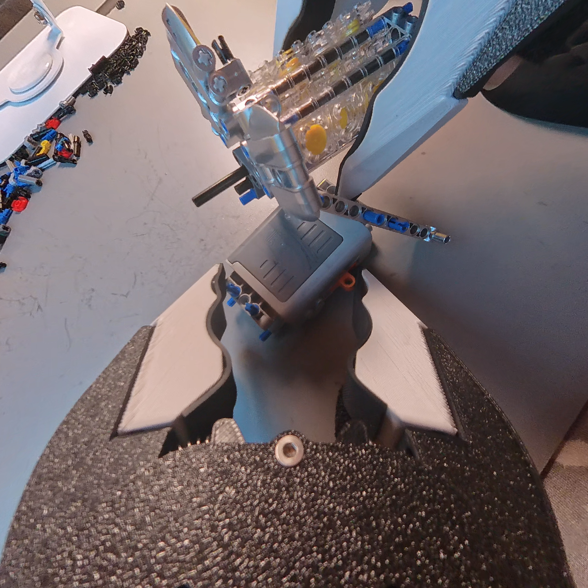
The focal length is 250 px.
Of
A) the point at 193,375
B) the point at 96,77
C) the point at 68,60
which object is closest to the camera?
the point at 193,375

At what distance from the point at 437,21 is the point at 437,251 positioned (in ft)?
0.345

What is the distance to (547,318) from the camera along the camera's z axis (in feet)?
0.415

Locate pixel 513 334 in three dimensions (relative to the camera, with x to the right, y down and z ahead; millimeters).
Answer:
(114, 21, 128)

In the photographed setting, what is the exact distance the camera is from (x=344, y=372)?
141 millimetres

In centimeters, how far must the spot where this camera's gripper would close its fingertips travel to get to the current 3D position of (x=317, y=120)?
7.8

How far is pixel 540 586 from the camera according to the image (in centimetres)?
3.9

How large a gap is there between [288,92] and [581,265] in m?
0.170

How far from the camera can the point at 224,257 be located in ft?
0.590

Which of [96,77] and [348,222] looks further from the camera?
[96,77]

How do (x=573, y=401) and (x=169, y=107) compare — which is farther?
(x=169, y=107)

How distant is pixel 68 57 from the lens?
0.985 ft

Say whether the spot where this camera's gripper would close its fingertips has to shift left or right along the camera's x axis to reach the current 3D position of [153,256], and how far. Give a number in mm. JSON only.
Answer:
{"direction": "left", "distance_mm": 110}

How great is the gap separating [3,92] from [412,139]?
49.2 cm

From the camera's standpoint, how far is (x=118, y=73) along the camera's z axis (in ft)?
0.885

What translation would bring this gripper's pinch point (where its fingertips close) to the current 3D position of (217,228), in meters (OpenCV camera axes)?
(-0.058, -0.036, 0.036)

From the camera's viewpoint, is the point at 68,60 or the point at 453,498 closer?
the point at 453,498

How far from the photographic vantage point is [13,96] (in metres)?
0.293

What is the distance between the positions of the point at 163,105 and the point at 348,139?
24.1 centimetres

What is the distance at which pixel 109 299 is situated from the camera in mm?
192

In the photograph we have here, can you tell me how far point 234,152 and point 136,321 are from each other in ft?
0.463

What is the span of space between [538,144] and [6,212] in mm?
443

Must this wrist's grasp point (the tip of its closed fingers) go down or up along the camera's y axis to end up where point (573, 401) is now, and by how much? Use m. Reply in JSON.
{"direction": "down", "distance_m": 0.065}

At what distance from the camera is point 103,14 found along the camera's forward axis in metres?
0.318

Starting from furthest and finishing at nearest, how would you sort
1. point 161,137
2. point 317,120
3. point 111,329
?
point 161,137, point 111,329, point 317,120

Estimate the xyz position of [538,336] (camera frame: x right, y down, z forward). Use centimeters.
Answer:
(12.4, 2.2, 12.5)

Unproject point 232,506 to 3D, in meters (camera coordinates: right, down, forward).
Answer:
(-0.011, 0.038, 0.044)
